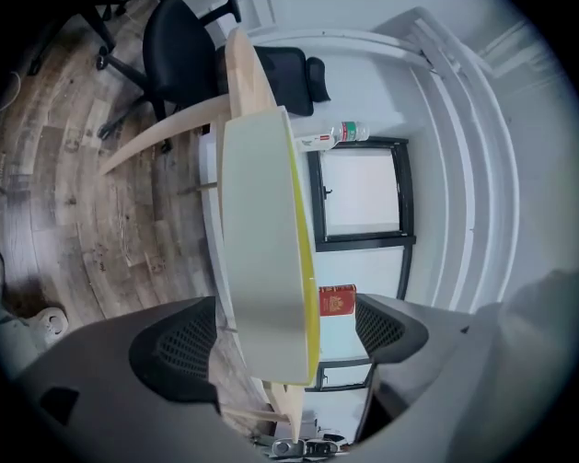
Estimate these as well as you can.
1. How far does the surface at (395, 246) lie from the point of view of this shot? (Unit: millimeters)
1062 millimeters
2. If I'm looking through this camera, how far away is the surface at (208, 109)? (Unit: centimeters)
18.7 centimeters
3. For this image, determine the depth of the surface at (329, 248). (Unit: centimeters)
113.4 centimeters
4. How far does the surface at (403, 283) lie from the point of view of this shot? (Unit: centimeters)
113.5 centimeters
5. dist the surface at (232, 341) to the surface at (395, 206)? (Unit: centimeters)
206.0 centimeters
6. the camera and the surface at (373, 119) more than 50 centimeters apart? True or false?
True
